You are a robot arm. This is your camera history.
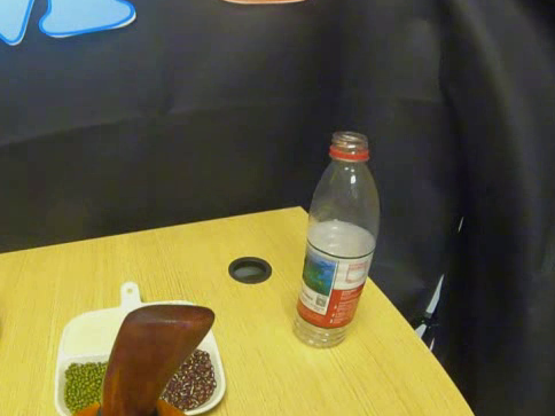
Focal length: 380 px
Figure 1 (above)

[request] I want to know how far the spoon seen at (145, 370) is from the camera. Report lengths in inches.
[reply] 3.6 inches.
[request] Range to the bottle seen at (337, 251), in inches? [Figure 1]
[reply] 10.9 inches.
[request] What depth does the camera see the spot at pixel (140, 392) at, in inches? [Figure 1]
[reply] 3.6 inches.
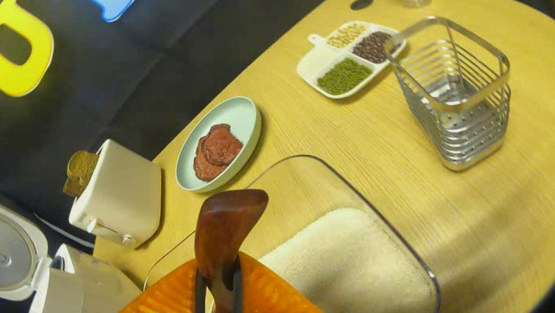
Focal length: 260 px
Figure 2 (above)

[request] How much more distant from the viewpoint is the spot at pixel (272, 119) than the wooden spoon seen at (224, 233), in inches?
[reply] 12.4 inches.
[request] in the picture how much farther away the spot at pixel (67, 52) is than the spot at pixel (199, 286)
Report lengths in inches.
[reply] 13.8 inches.
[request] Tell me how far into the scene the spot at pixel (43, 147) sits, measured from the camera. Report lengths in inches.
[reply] 22.4 inches.
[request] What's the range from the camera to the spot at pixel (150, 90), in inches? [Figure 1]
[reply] 19.6 inches.
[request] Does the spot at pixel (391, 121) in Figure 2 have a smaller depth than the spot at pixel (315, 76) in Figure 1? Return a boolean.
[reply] True
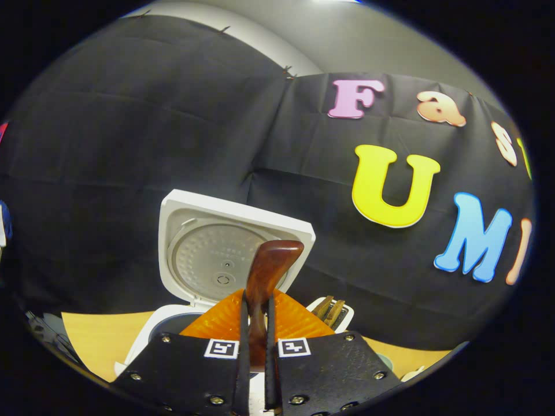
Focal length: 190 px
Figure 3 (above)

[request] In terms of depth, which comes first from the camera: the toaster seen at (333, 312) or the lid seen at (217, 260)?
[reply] The lid.
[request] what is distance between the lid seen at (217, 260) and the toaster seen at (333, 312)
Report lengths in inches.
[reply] 11.4 inches.
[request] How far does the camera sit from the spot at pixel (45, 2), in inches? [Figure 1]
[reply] 15.2 inches.
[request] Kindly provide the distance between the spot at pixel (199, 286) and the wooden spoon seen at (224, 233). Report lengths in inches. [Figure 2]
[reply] 1.4 inches.
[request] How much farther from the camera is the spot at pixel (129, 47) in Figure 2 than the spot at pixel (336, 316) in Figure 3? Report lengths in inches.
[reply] 6.6 inches.
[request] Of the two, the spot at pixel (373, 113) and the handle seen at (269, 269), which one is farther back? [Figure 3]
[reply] The spot at pixel (373, 113).
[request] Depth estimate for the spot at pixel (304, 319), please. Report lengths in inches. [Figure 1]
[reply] 12.6 inches.
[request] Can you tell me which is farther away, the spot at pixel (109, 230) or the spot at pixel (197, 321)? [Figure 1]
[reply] The spot at pixel (109, 230).
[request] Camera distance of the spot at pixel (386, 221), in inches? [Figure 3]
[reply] 22.8 inches.
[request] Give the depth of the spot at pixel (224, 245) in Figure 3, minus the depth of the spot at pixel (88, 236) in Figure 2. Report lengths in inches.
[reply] -21.9 inches.
